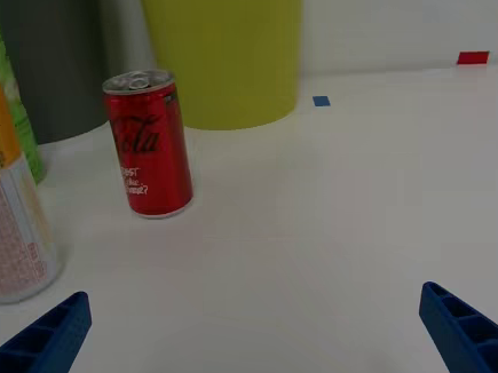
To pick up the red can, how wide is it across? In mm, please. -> 49 millimetres.
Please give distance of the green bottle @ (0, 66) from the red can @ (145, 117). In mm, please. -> 155 millimetres.
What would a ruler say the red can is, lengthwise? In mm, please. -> 113 millimetres.
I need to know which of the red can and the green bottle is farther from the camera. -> The green bottle.
